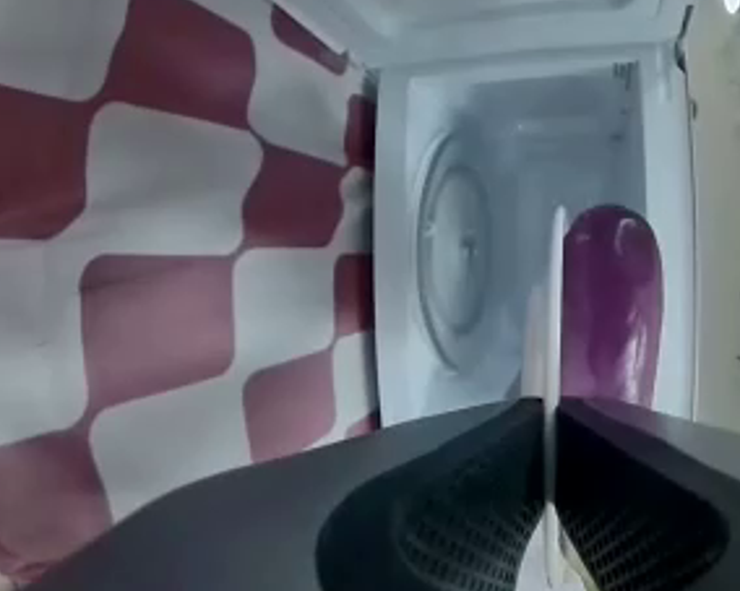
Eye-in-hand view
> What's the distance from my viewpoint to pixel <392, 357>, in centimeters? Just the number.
33.7
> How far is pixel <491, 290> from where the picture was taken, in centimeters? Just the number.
48.2
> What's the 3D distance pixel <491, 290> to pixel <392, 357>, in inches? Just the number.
8.0
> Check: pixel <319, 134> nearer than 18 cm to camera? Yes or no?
No.
